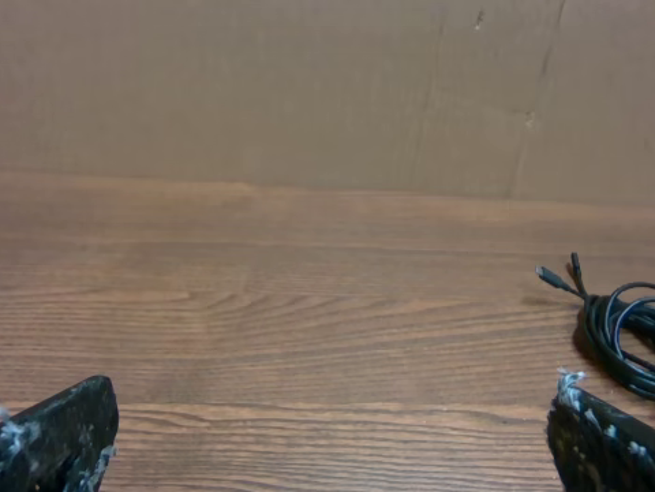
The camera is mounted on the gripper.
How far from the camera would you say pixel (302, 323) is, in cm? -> 37.2cm
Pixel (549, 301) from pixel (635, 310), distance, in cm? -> 7.1cm
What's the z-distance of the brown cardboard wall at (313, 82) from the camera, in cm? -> 55.2cm
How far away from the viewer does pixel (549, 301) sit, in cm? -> 42.1cm
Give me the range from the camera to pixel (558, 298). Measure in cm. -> 42.7cm
